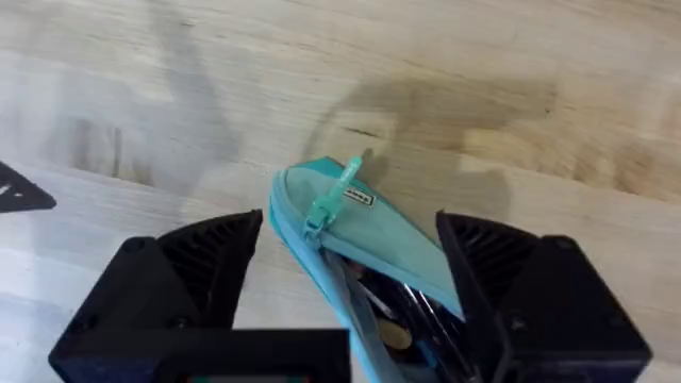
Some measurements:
The point at (90, 181) closer than 50 centimeters to the lens? (Y/N) Answer: Y
Tell me how far into the scene the point at (612, 64) sits, measured from the camera. Answer: I'd estimate 31.6 centimeters.
how far apart the point at (581, 112) and the point at (90, 181) Answer: It comes to 43.6 centimeters.
whats closer to the camera the point at (380, 194) or the point at (377, 217) Answer: The point at (377, 217) is nearer.
Estimate how far from the lens the point at (640, 204) is. Answer: 32.8 centimeters from the camera.
